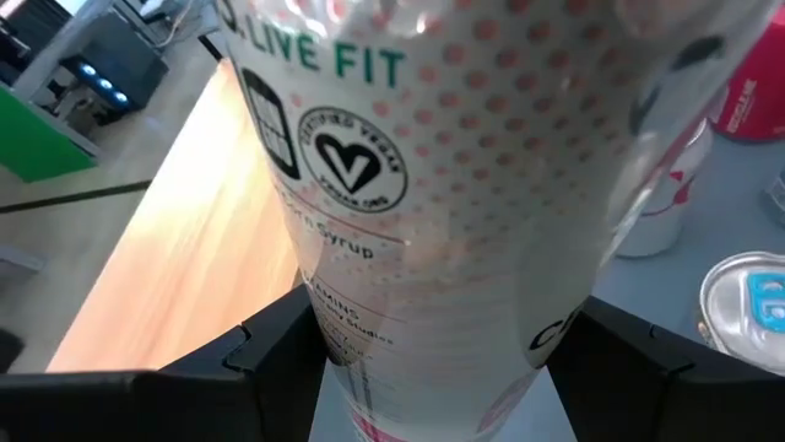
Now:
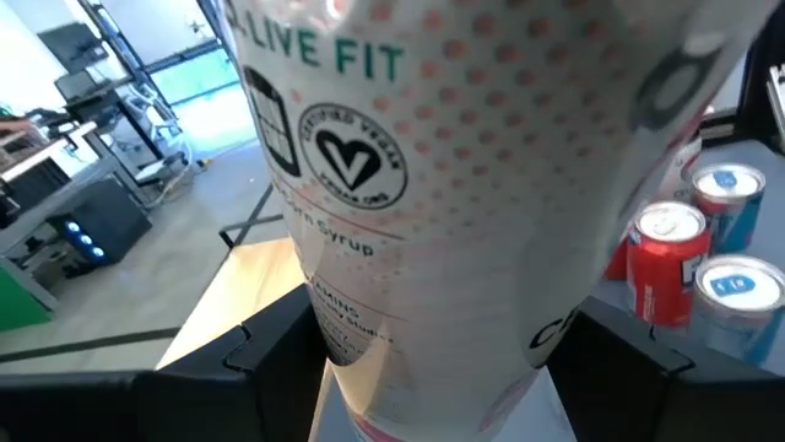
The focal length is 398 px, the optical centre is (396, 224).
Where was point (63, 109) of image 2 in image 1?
out of view
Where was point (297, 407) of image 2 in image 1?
on the gripper
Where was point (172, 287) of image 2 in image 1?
hidden
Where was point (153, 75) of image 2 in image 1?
out of view
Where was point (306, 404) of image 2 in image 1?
on the gripper
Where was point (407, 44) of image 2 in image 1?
moved
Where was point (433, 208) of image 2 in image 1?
moved
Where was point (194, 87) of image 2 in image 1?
out of view
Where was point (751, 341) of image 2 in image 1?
out of view
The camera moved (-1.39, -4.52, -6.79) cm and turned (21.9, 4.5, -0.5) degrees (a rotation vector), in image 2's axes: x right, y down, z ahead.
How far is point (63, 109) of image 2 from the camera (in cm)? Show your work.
In image 1: out of view, so can't triangulate
Estimated depth ≈ 333.7 cm
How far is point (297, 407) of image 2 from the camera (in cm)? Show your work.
In image 1: it moves with the camera, so can't triangulate
Estimated depth ≈ 7.7 cm
